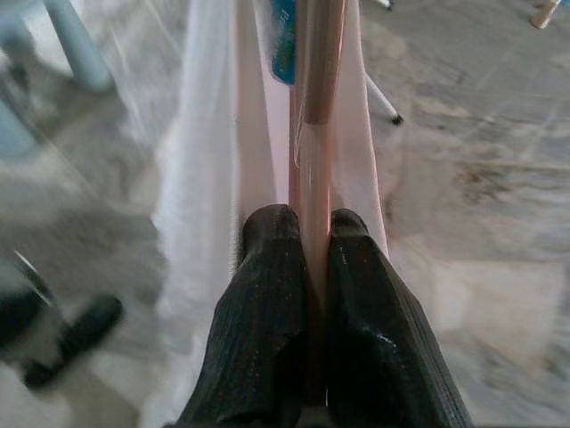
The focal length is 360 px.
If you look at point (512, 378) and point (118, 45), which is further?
point (118, 45)

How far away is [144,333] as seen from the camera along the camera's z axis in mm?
749

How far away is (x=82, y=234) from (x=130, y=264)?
5.27 inches

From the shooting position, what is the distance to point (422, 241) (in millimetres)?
929

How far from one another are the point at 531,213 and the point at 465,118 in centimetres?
35.3

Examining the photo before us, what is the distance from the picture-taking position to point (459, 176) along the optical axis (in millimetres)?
1051

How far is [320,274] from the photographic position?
71mm

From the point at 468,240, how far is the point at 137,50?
1.056 metres

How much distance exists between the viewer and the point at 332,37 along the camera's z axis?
67 mm

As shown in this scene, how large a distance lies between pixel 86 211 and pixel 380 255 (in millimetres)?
912

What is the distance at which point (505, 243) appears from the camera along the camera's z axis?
0.977 meters

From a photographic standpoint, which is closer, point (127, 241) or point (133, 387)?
point (133, 387)

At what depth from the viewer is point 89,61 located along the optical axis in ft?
2.935

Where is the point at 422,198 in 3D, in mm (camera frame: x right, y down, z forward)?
(373, -33, 988)

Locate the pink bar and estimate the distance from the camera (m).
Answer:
(315, 107), 0.076 m

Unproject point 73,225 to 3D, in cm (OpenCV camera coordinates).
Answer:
(-48.5, 3.3, 83.5)

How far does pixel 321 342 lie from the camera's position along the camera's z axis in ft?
0.222

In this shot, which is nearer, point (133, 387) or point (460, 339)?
point (133, 387)
